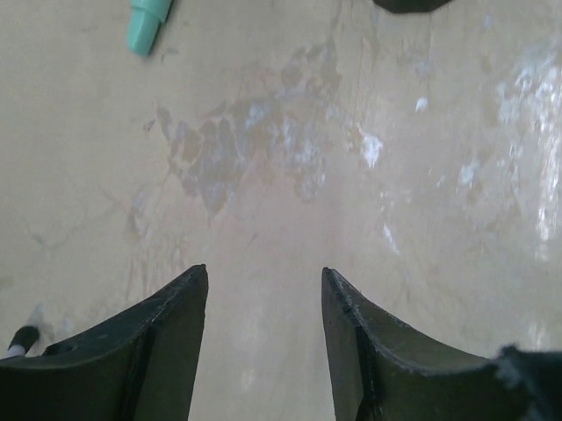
### Locate the mottled table and estimate the distance from the camera (centimetres).
(257, 132), 31.5 centimetres

### Find the distance between the point at (118, 136) and the camera.
36.3 centimetres.

